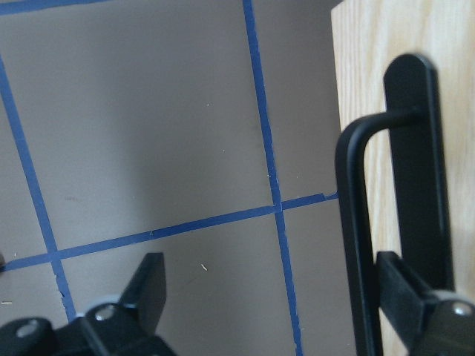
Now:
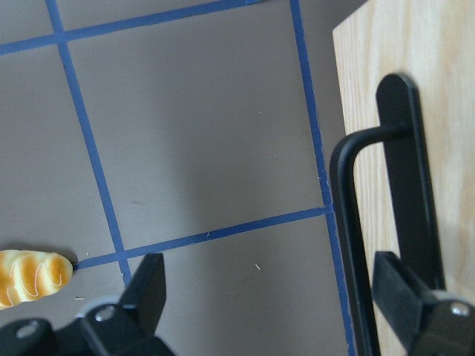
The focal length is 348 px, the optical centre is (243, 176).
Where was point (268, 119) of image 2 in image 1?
[216, 112]
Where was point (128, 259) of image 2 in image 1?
[62, 260]
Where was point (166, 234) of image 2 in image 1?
[104, 233]
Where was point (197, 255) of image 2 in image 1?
[138, 255]
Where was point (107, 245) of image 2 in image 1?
[37, 244]
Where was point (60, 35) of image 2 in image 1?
out of view
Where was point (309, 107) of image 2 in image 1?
[260, 102]
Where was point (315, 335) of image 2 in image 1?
[262, 336]
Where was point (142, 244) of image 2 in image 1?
[77, 244]
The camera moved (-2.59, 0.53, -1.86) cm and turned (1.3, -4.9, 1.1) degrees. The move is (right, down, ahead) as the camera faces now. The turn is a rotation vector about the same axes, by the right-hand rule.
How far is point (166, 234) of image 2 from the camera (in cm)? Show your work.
In image 1: (104, 233)
Lens distortion: small
Without the rotation = (104, 233) rotated by (-1.3, 4.9, -1.1) degrees = (138, 242)
Parallax in x = 138 - 166 = -28 px
Pixels from centre = 138 - 243 = -105 px
Depth = (focal length * move right - pixels from centre * move ahead) / parallax = (348 * (-2.59) - (-105) * (-1.86)) / (-28) = (-901.32 - 195.3) / (-28) = -1096.62 / (-28) = 39.2 cm
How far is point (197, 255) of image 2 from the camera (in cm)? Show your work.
In image 1: (138, 255)
Lens distortion: small
Without the rotation = (138, 255) rotated by (-1.3, 4.9, -1.1) degrees = (171, 263)
Parallax in x = 171 - 197 = -26 px
Pixels from centre = 171 - 243 = -72 px
Depth = (focal length * move right - pixels from centre * move ahead) / parallax = (348 * (-2.59) - (-72) * (-1.86)) / (-26) = (-901.32 - 133.92) / (-26) = -1035.24 / (-26) = 39.8 cm
